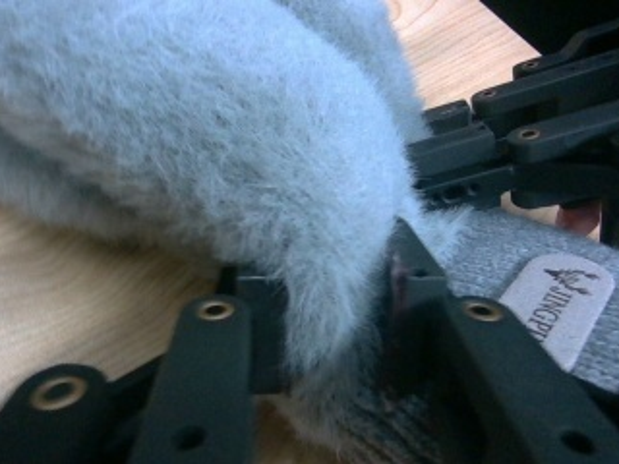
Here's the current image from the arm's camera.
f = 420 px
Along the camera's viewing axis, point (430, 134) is 12 cm out.
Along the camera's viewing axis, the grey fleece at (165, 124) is 7 cm out.
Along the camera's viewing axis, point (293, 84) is 8 cm out.
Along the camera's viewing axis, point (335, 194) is 8 cm out.
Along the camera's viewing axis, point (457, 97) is 24 cm out.
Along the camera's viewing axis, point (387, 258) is 8 cm out.
